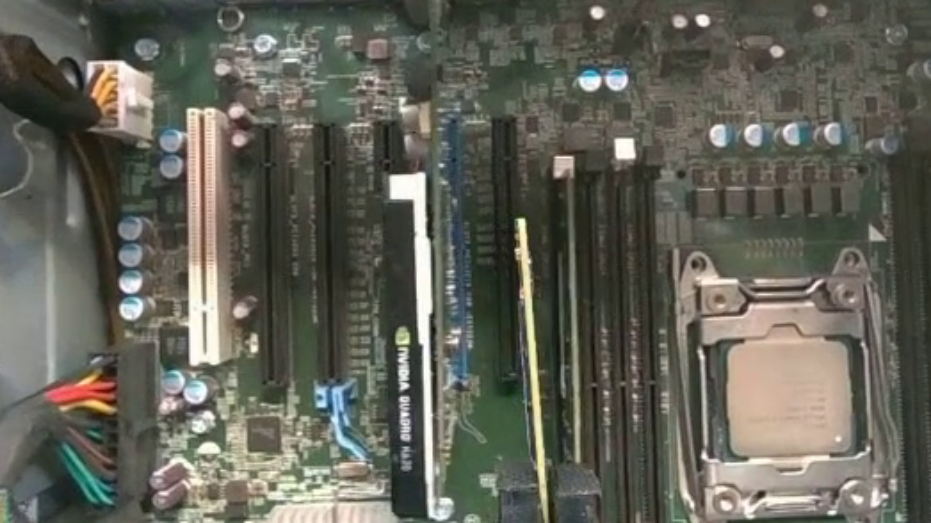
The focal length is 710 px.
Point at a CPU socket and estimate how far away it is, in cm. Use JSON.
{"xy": [780, 390], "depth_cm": 24.4}
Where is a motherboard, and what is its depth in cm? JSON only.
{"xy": [693, 143], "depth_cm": 25.3}
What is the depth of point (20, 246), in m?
0.204
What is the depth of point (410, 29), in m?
0.252
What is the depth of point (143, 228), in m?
0.239
